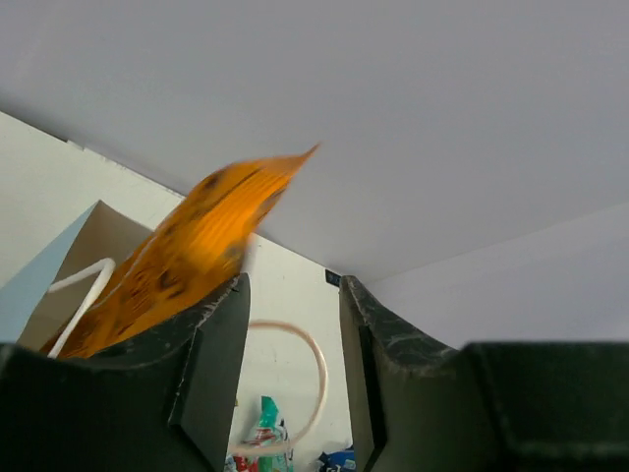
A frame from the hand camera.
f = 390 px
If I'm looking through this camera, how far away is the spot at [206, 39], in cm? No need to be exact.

41 cm or so.

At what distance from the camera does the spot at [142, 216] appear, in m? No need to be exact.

About 0.58 m.

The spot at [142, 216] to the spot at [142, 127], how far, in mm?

It's about 134 mm.

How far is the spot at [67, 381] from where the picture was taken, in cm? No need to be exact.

Depth: 4 cm.

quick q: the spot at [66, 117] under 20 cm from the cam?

No

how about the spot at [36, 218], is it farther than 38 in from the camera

No

